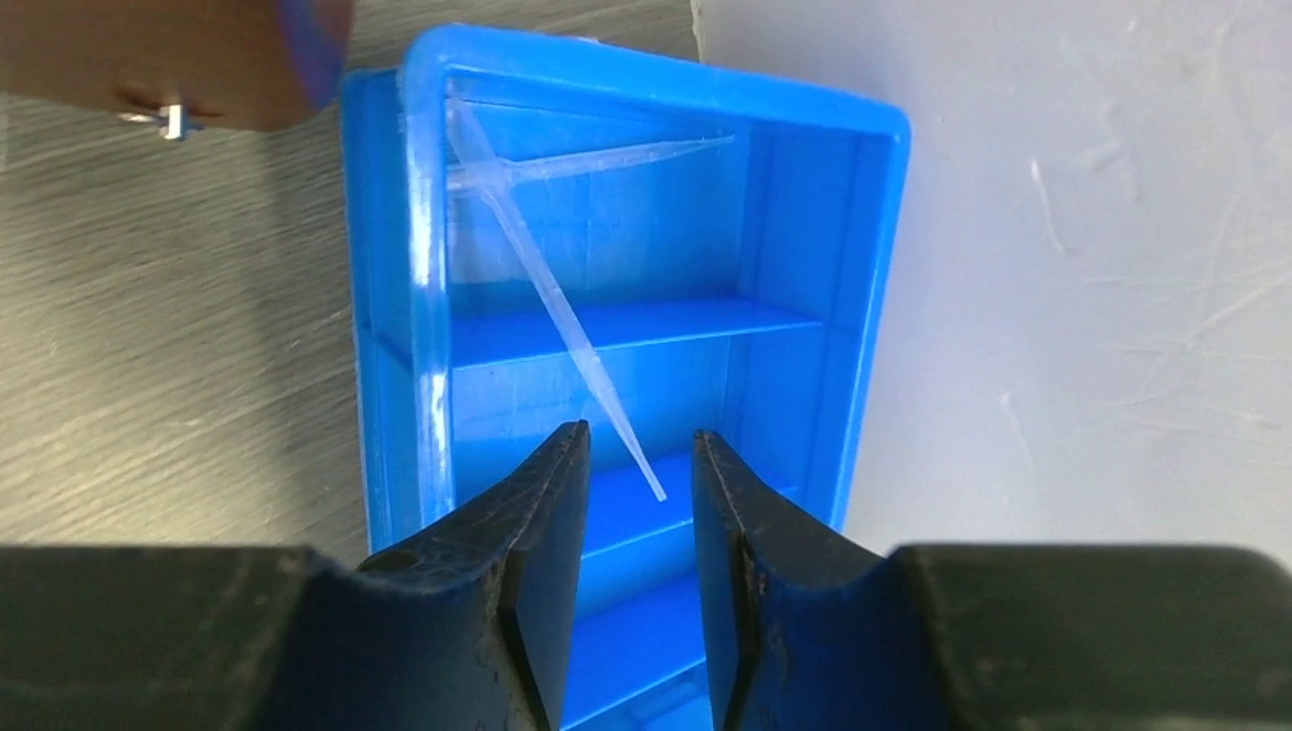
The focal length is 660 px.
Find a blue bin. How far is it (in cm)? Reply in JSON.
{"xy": [715, 247], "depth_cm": 32.4}
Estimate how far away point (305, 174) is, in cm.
21.6
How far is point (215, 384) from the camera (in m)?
0.218
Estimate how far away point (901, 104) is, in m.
0.271
